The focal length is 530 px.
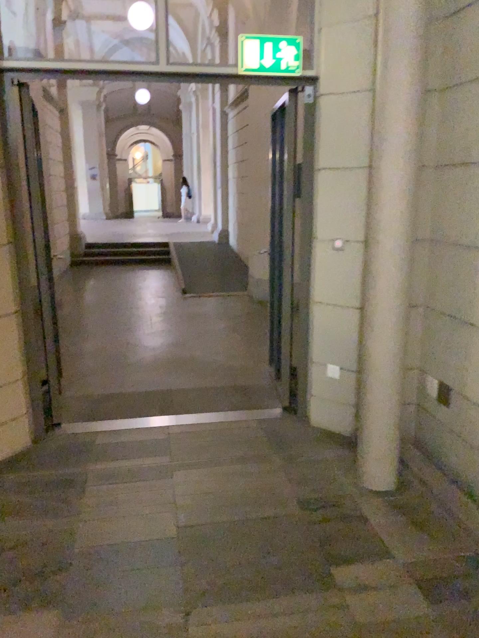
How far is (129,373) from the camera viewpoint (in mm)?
4418

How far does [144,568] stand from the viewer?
2.19 metres

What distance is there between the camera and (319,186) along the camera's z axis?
10.5 ft

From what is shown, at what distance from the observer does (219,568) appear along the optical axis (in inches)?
86.1

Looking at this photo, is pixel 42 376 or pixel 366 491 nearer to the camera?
pixel 366 491

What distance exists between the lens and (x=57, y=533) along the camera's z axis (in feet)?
7.88

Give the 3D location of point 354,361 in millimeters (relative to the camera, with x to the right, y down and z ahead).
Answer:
(680, 290, 3113)

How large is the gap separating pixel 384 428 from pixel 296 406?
115cm

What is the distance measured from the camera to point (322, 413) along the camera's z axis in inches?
136

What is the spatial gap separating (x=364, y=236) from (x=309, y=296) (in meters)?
0.89

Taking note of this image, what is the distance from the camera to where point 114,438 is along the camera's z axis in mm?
3297

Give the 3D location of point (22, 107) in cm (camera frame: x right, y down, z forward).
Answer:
(-121, -115, 296)

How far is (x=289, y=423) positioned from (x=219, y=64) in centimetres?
227

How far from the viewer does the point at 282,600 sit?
6.60ft

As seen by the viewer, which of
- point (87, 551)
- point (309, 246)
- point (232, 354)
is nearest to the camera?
point (87, 551)

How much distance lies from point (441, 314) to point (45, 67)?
2569 mm

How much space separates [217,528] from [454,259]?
1.83 m

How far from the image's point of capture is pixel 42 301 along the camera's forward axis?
3191mm

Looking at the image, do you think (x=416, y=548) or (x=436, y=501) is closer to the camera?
(x=416, y=548)

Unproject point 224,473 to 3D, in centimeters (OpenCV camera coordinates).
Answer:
(-8, 89, 290)

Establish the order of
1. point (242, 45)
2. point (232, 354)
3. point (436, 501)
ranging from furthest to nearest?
point (232, 354) → point (242, 45) → point (436, 501)

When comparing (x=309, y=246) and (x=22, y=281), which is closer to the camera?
(x=22, y=281)

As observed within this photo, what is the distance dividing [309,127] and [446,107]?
85 cm
